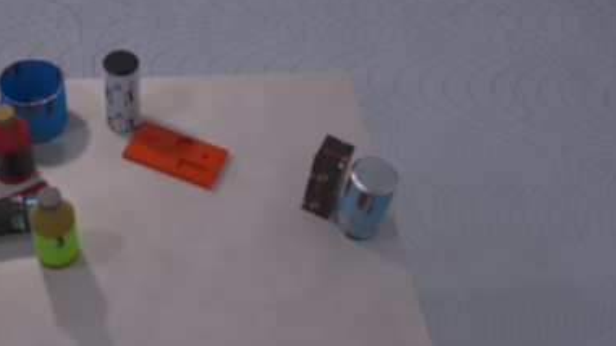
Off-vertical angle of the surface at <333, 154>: 89°
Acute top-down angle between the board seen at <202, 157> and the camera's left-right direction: 18°
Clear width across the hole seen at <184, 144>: 0.025 m
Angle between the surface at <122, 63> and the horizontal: 2°
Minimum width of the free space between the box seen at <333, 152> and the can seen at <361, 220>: 0.008 m
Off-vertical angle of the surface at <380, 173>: 90°
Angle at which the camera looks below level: 52°
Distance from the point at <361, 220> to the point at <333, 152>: 0.104 m
